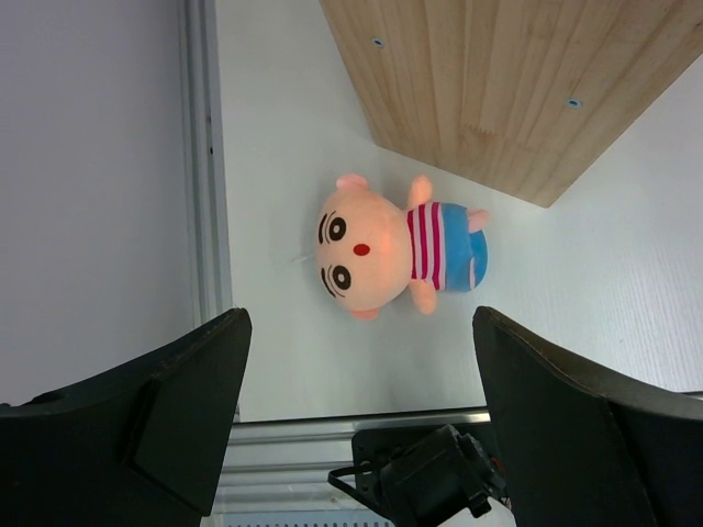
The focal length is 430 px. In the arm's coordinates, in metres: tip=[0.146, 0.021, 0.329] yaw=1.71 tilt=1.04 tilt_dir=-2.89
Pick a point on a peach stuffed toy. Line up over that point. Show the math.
Peach stuffed toy: at (379, 249)
Where the gripper would land: (420, 328)
Error right in the image ≈ -0.029 m
Error up in the image ≈ 0.069 m
Image right, in the arm's axes = (cos(yaw), sin(yaw)) = (cos(1.71), sin(1.71)) = (-0.139, 0.990)
Image up, in the arm's axes = (-sin(yaw), cos(yaw)) = (-0.990, -0.139)
Move = error right × image right + error up × image up = -0.029 × (-0.139, 0.990) + 0.069 × (-0.990, -0.139) = (-0.064, -0.038) m
Target = tip + move = (0.146, 0.021) + (-0.064, -0.038) = (0.082, -0.017) m
Distance to move = √((-0.064)² + (-0.038)²) = 0.074 m
Lined up already (within 0.02 m)? 0.074 ≥ 0.02, so no
